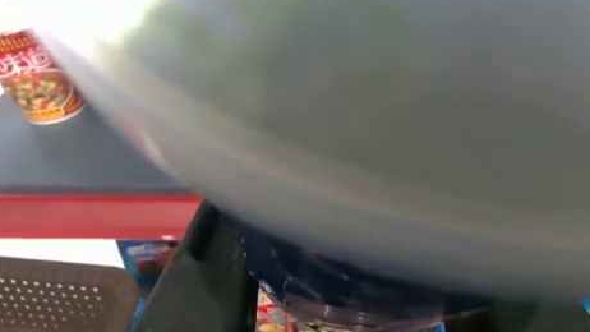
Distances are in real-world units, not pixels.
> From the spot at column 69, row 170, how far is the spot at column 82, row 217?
4.6 centimetres.
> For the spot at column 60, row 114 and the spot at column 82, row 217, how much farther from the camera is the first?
6.2 centimetres.
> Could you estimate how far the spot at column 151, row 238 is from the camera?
36.2 centimetres.
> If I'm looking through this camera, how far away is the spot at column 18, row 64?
37.5 centimetres.
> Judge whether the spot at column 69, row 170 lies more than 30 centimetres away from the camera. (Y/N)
Y.
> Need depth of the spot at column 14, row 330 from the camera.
39.1 centimetres.
